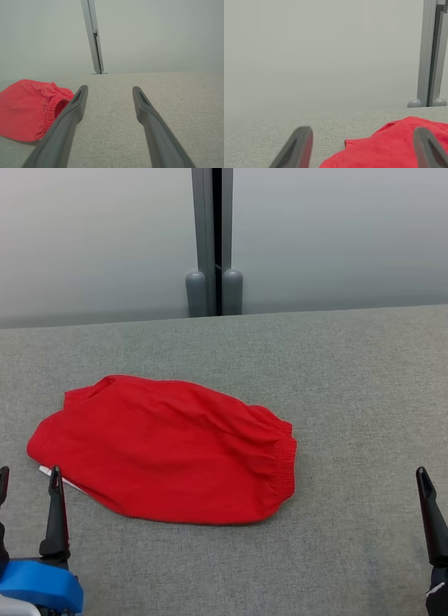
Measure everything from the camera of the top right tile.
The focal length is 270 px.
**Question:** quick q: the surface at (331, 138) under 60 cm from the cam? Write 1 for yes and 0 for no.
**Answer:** 1

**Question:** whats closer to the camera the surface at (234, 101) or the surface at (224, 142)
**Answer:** the surface at (224, 142)

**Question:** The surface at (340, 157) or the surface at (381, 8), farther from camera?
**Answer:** the surface at (381, 8)

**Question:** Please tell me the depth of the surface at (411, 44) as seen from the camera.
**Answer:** 66 cm

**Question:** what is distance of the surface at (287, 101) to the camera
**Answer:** 74 cm

